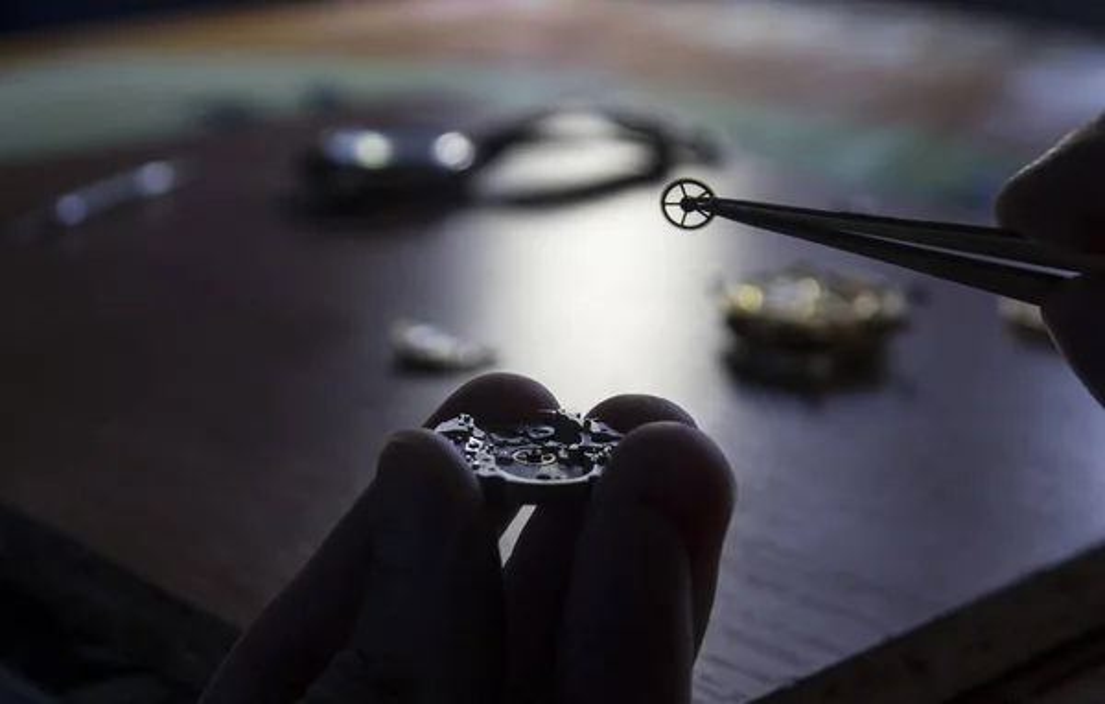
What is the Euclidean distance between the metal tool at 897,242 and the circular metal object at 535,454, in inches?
Roughly 2.2 in in a straight line.
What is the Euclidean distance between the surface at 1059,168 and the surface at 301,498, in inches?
Roughly 6.3 in in a straight line.
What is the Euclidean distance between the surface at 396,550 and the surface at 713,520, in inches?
Roughly 1.6 in in a straight line.
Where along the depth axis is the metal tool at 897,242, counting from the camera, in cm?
36.7 cm or so.
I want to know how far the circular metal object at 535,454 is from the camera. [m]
Its depth is about 0.366 m.
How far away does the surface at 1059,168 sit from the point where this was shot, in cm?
The camera is 36.7 cm from the surface at 1059,168.
